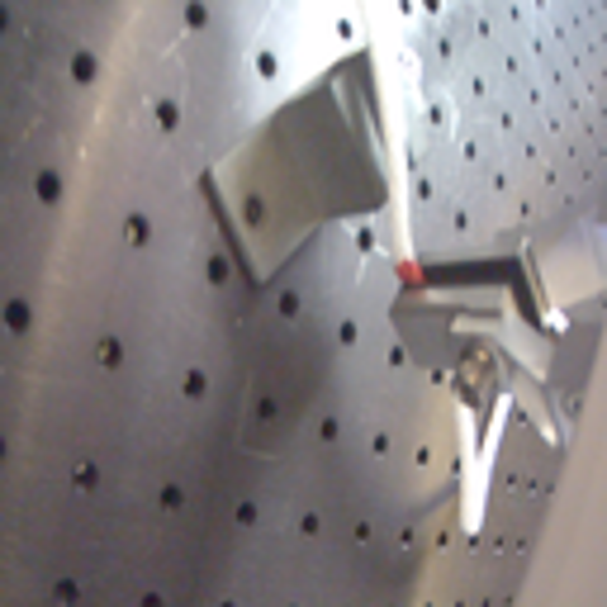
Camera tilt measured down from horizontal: 54 degrees
